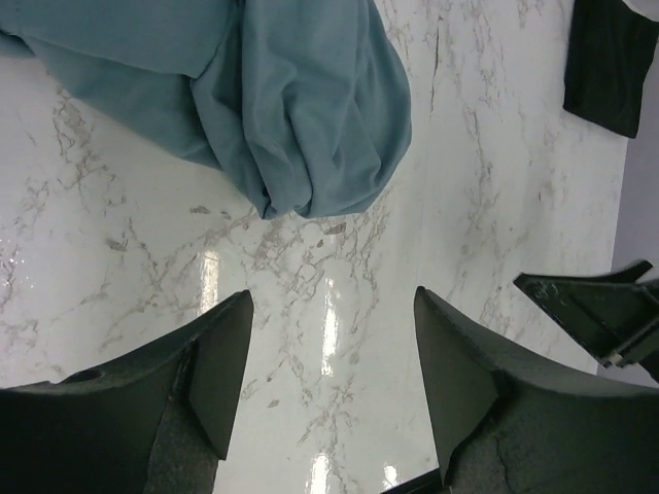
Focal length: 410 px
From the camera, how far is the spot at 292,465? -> 38.2 centimeters from the camera.
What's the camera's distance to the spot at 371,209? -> Around 40.0 centimeters.
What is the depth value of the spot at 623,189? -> It's roughly 73.4 centimeters from the lens.
